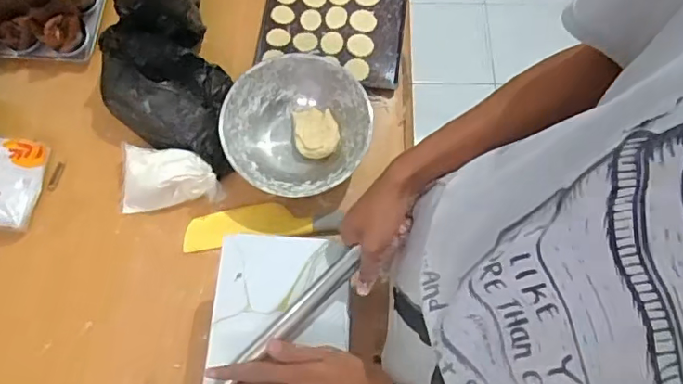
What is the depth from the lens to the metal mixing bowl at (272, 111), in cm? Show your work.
Edges: (218, 126), (373, 126)
Physical size parallel to the image plane ≈ 23.6 cm
Apparent size = 373 − 218 = 155 px
Focal length ≈ 530 px
Depth = focal length × physical size ÷ apparent size = 530 × 23.6 ÷ 155 = 80.7 cm
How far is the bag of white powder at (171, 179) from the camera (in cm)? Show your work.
Edges: (122, 183), (220, 183)
Physical size parallel to the image plane ≈ 14.6 cm
Apparent size = 220 − 122 = 98 px
Depth = focal length × physical size ÷ apparent size = 530 × 14.6 ÷ 98 = 79.0 cm
